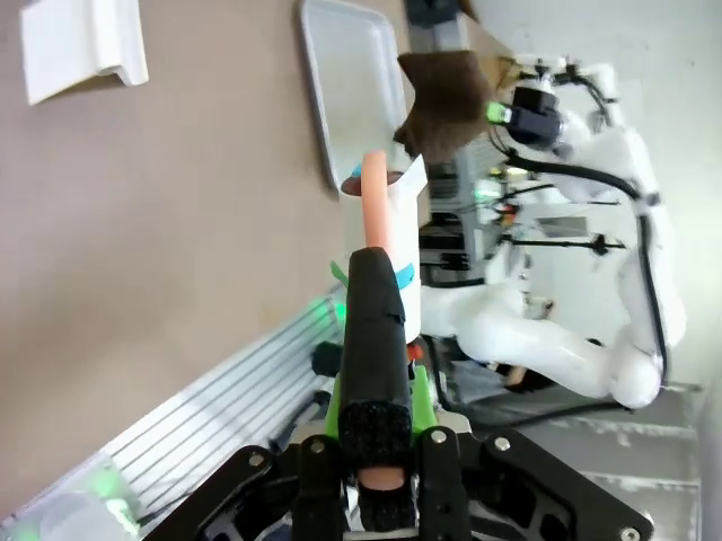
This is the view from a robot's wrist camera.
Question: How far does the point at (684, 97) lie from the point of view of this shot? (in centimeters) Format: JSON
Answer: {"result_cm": 238.1}

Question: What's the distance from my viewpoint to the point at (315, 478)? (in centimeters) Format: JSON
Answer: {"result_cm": 9.3}

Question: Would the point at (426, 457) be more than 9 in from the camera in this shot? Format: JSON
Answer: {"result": false}

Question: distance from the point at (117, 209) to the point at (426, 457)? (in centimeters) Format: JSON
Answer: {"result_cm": 40.5}

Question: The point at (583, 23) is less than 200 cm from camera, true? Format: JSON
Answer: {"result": false}

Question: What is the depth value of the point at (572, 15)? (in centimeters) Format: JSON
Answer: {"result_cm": 269.5}

